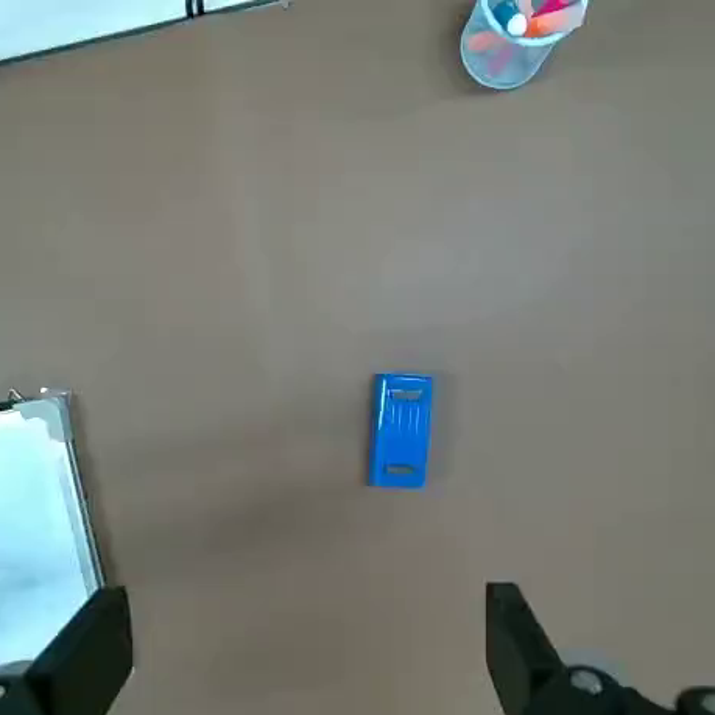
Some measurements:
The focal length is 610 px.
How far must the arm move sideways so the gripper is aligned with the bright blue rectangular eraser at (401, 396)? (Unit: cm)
6 cm to the right
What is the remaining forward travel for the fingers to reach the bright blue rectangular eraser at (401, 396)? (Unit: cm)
Roughly 41 cm
